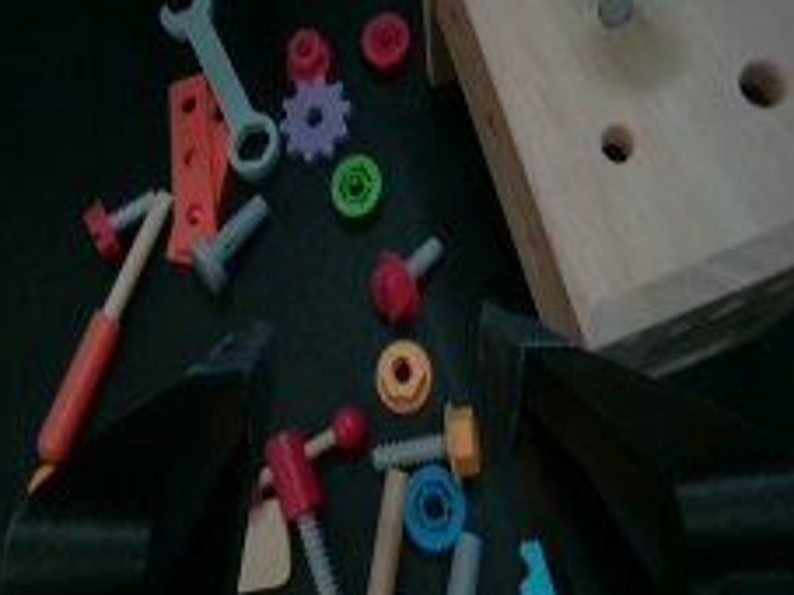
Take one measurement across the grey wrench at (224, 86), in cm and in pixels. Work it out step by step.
Physical size: about 12.5 cm
Edges: (187, 9), (267, 173)
Apparent size = sqrt((267 - 187)^2 + (173 - 9)^2) = 182 px
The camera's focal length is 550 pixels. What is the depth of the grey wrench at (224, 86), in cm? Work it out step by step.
Distance from the camera = focal length * physical size / apparent size = 550 * 12.5 / 182 = 37.8 cm
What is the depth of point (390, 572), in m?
0.29
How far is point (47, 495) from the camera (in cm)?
7.5
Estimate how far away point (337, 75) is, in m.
0.39
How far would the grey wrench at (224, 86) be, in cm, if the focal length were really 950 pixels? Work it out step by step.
Distance from the camera = focal length * physical size / apparent size = 950 * 12.5 / 182 = 65.2 cm
